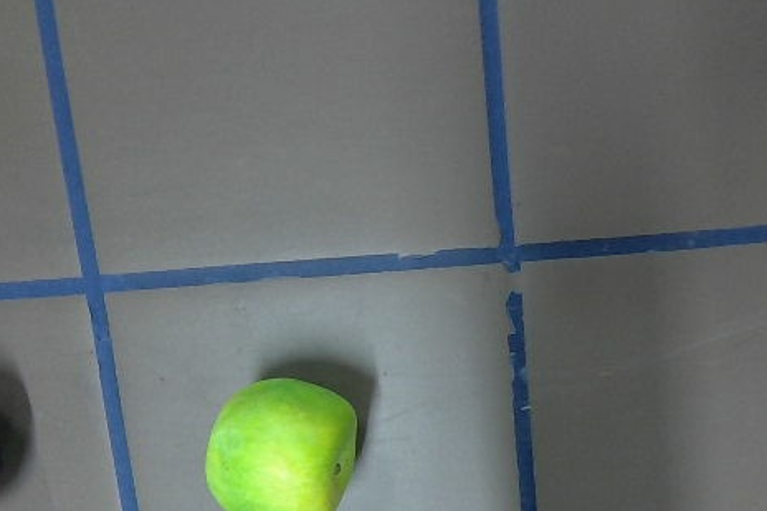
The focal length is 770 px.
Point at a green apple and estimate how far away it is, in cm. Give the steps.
Position in the image: (285, 432)
Edge pixels: (212, 430), (352, 477)
Size in pixels = sqrt((352 - 212)^2 + (477 - 430)^2) = 148 px
Real size ≈ 7.8 cm
Depth = focal length * real size / size in pixels = 770 * 7.8 / 148 = 40.6 cm
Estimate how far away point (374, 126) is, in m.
0.42
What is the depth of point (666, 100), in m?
0.42
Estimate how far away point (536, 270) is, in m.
0.44
